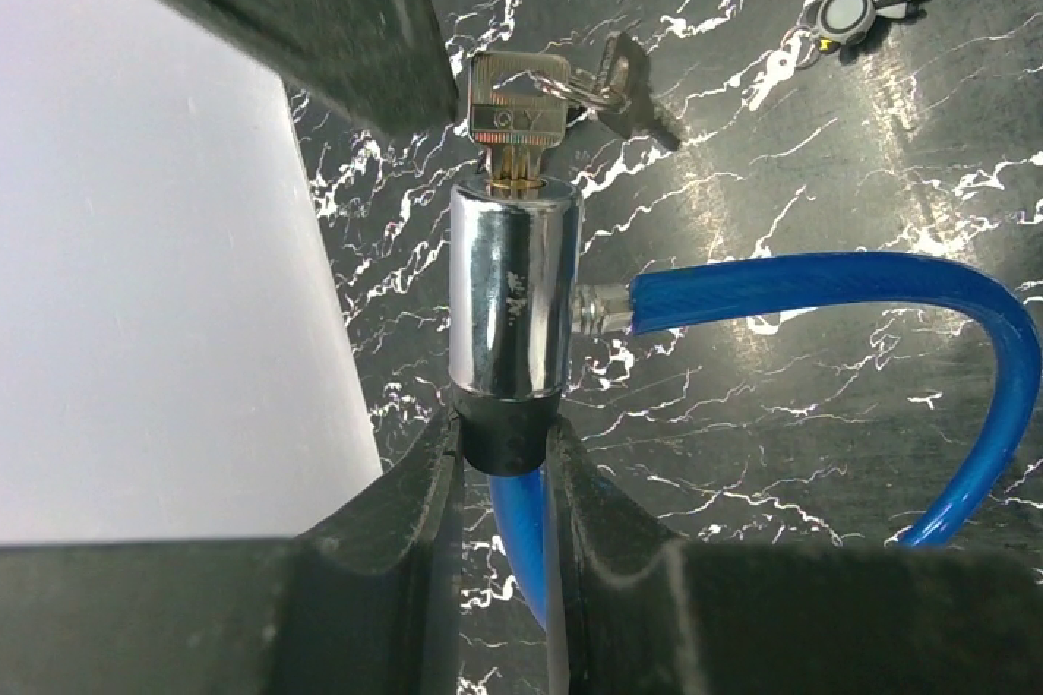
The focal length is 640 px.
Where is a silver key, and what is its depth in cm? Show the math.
Location: (518, 123)
Opposite edges: (469, 117), (565, 122)
Size in the image = √((565 − 469)² + (122 − 117)²) = 96 px
Actual size ≈ 1.8 cm
Depth = focal length × actual size / size in the image = 640 × 1.8 / 96 = 12.0 cm
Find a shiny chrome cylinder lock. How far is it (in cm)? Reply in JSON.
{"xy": [514, 223], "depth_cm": 10.8}
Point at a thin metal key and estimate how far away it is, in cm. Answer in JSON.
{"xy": [622, 84], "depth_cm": 12.6}
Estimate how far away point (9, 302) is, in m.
0.572
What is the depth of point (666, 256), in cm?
43.7
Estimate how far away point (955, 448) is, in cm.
32.9
